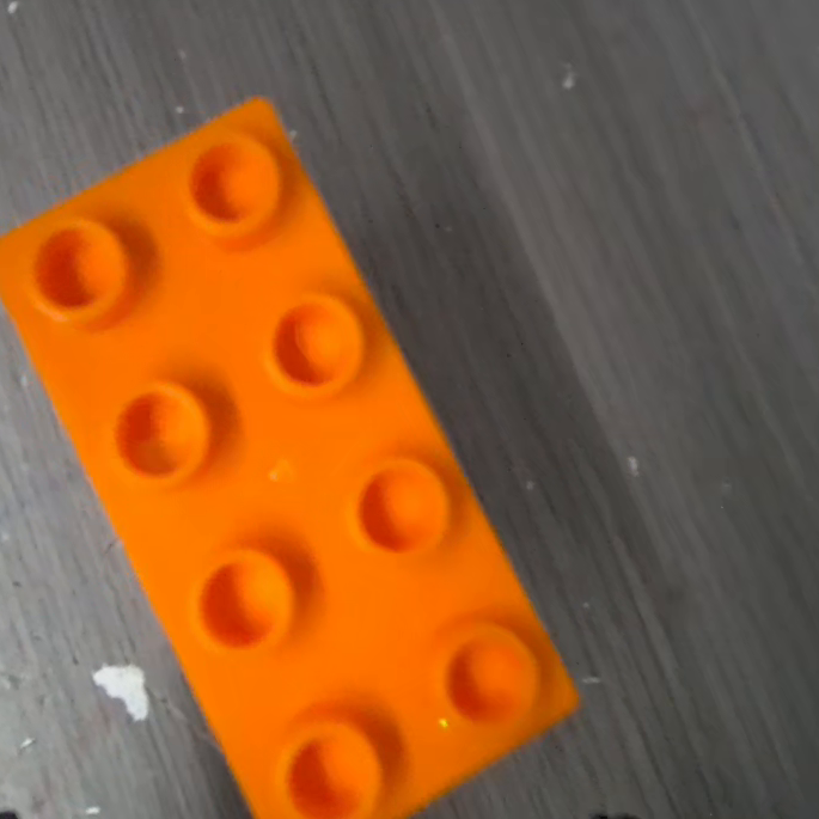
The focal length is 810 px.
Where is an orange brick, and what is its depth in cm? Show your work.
Location: (315, 552)
Edges: (115, 176), (437, 796)
Size in the image = sqrt((437 - 115)**2 + (796 - 176)**2) = 699 px
Physical size ~ 6.3 cm
Distance from the camera = focal length * physical size / size in the image = 810 * 6.3 / 699 = 7.3 cm
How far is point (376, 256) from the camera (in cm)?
14.8
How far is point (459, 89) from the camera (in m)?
0.152
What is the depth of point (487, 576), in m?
0.076
